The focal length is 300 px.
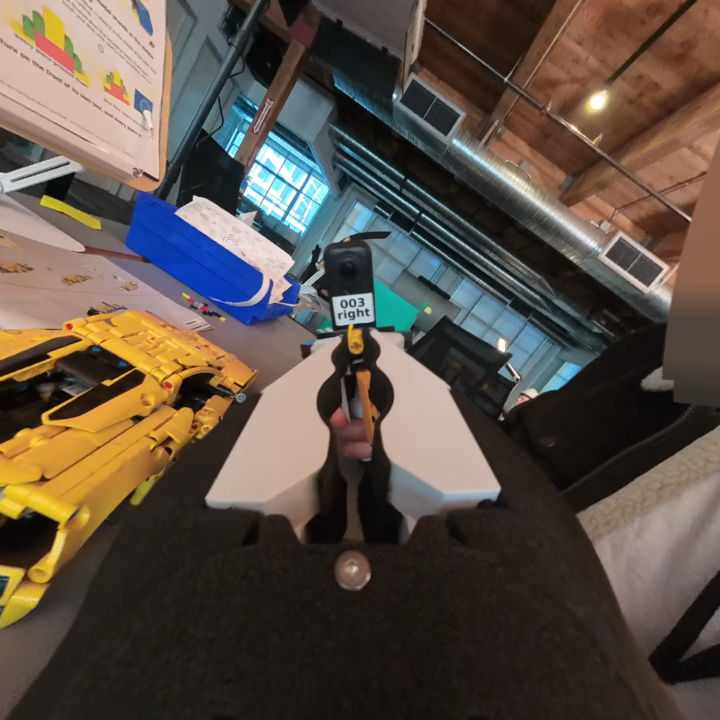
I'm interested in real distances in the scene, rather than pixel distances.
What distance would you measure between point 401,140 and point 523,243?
256.3cm

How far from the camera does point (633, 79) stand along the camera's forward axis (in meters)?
2.392

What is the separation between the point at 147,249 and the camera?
1.812 ft

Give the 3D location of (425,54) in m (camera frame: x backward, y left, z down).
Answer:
(-3.303, -0.720, -3.344)

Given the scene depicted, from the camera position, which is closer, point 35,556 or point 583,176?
point 35,556

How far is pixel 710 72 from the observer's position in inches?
82.40

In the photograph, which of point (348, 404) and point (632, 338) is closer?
point (348, 404)

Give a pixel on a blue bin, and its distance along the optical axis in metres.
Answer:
(195,253), 0.544 metres

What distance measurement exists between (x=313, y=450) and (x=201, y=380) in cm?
20.8

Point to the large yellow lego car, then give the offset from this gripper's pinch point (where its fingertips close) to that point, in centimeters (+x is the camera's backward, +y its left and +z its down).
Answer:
(97, 389), offset (-0.2, 13.4, 3.0)

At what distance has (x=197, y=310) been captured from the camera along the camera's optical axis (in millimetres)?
496

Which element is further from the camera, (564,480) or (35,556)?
(564,480)

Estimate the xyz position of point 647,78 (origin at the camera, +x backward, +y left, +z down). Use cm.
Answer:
(-233.8, -222.4, -217.5)

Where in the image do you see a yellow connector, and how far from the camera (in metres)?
(354, 345), 0.133 metres

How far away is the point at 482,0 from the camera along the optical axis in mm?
2548

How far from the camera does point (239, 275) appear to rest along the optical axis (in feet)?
1.787

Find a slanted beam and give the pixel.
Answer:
(366, 401)

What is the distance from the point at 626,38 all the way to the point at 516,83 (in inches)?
28.24

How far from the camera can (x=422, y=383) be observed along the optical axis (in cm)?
9.8

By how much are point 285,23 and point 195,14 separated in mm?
1097

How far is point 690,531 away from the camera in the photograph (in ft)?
0.735
